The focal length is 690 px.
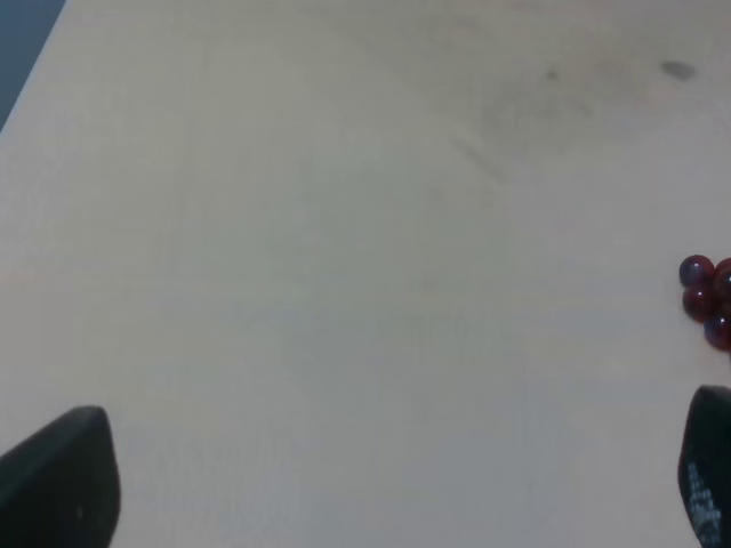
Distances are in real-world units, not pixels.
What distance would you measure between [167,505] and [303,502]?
62mm

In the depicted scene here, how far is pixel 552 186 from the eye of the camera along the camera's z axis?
0.439 m

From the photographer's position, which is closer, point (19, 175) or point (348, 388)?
point (348, 388)

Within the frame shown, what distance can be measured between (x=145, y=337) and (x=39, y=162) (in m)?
0.144

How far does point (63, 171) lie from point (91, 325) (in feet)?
0.368

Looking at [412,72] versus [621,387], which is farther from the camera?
[412,72]

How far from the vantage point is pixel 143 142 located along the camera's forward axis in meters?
0.439

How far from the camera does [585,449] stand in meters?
0.347

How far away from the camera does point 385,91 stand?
475 mm

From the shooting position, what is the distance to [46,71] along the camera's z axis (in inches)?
18.45

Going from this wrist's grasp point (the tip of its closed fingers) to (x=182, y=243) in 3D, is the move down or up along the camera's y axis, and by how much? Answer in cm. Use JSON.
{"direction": "up", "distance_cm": 5.0}

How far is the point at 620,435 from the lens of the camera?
13.85 inches

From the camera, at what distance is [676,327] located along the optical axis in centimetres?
39.0

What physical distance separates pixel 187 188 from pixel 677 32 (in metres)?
0.376

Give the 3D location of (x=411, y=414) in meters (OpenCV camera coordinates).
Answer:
(0.021, 0.070, 0.352)

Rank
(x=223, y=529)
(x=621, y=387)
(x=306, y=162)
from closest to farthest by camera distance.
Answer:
(x=223, y=529), (x=621, y=387), (x=306, y=162)

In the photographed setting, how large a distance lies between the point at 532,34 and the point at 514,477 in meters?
0.331

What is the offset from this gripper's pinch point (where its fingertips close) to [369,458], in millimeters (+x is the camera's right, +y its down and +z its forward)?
(-4, 58, 214)

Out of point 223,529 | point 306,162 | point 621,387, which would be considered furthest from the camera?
point 306,162

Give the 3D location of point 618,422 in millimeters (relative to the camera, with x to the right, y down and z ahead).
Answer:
(126, 74, 356)

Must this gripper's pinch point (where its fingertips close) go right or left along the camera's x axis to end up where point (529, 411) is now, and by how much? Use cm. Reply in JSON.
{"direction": "right", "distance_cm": 7.8}

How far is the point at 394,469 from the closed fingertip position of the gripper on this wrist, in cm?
22.0

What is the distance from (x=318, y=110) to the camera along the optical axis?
0.462 meters

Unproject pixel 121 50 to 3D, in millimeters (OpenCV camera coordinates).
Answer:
(-172, -157, 482)

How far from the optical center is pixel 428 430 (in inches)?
13.69

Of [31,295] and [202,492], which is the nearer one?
[202,492]

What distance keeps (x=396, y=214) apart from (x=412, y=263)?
0.118ft
